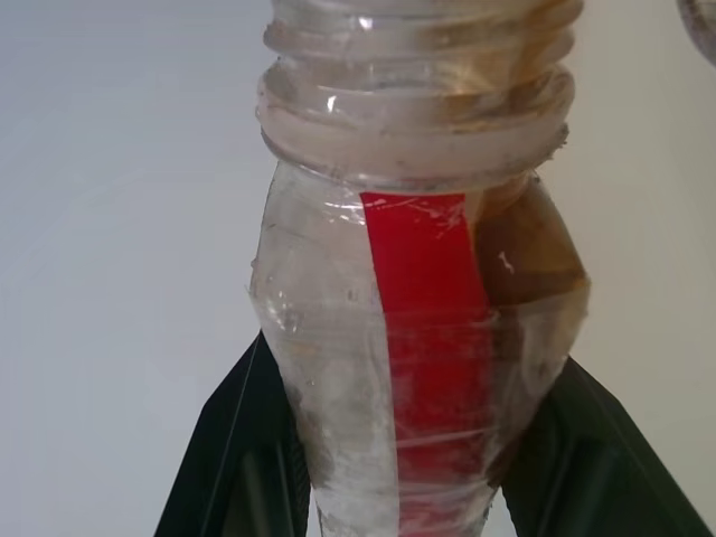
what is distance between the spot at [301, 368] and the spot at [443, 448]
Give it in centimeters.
2.3 centimeters

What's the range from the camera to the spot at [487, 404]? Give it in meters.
0.062 meters

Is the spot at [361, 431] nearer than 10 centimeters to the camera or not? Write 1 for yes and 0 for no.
1

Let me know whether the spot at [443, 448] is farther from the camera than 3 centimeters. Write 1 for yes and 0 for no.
1

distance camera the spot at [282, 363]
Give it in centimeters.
6.8 centimeters

